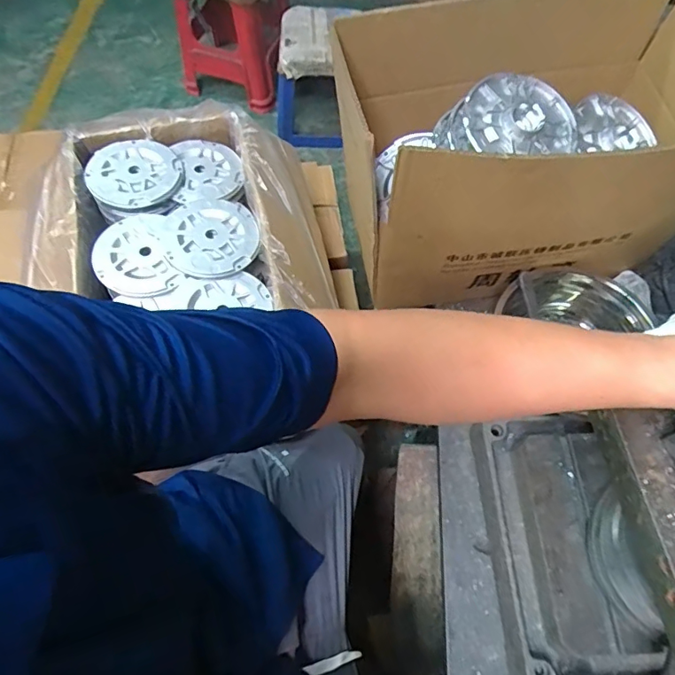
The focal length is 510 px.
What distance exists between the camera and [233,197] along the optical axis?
789 millimetres

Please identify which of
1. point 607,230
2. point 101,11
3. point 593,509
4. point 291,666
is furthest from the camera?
point 101,11

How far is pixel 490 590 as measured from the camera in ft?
2.032

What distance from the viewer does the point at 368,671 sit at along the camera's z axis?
102.4 centimetres

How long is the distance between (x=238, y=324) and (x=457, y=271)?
47.9 centimetres

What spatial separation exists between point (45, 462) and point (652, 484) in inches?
15.30

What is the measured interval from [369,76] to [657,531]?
2.103 ft

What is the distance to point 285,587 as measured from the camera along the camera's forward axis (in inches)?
22.73

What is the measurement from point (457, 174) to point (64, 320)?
438 mm

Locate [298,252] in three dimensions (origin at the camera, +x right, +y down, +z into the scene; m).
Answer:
(-0.054, -0.117, 0.700)

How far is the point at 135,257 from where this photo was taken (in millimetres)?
703

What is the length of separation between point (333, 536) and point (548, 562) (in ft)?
0.847

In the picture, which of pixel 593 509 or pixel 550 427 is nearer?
pixel 593 509

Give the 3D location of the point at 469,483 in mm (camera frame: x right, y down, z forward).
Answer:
(176, 195, 679)

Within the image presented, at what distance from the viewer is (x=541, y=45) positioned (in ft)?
2.365

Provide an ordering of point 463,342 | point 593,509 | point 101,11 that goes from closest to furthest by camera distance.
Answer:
point 463,342 → point 593,509 → point 101,11

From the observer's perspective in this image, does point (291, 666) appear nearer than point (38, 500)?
No

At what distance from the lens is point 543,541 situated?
1.884 ft

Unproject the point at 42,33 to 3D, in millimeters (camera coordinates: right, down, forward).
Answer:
(-1241, -1279, 2129)

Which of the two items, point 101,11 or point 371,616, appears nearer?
point 371,616

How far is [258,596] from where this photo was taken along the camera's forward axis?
547 millimetres

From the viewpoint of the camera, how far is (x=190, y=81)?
6.224ft

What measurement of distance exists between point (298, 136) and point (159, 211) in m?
1.266
